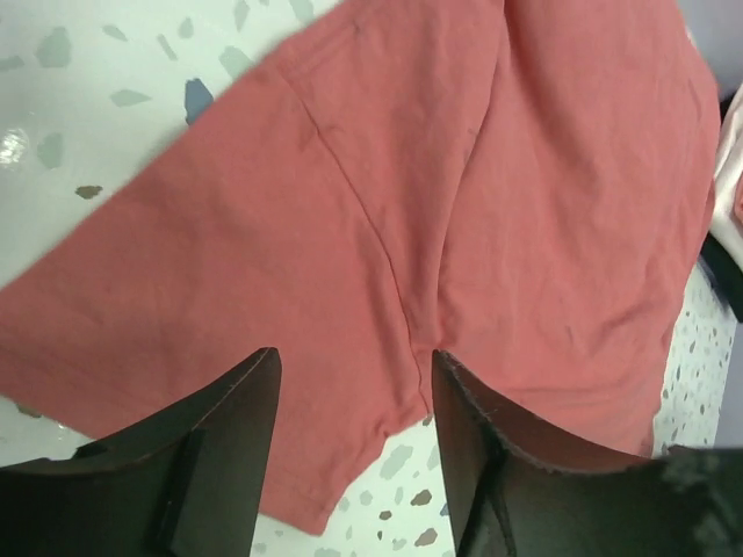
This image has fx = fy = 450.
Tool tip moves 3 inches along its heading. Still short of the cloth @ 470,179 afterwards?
Yes.
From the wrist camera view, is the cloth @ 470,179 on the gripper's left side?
No.
